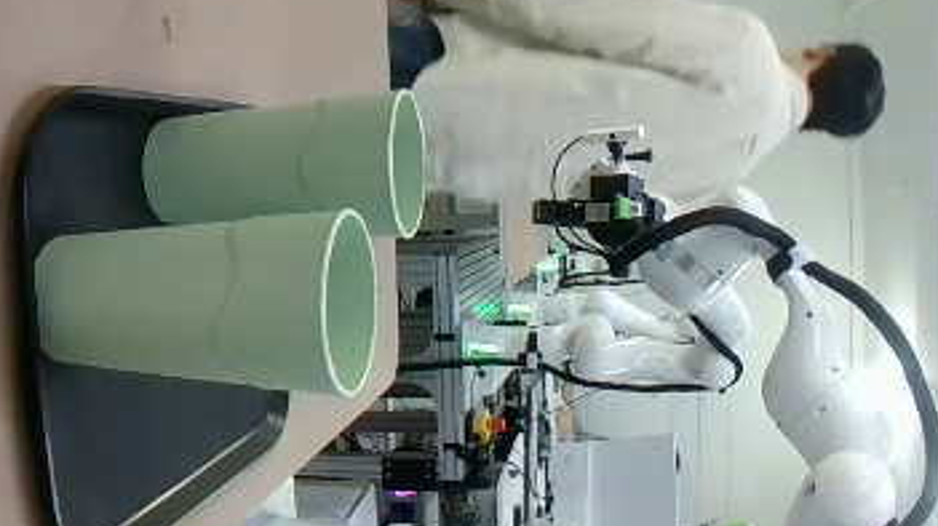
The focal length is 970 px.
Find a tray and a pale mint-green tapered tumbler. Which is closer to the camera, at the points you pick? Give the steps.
Tray: pixel (129, 444), depth ≈ 53.3 cm
Pale mint-green tapered tumbler: pixel (241, 303), depth ≈ 41.1 cm
Comparison: 41.1 < 53.3
Closer: pale mint-green tapered tumbler
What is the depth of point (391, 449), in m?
2.600
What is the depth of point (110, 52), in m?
0.531
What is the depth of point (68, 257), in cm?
44.5
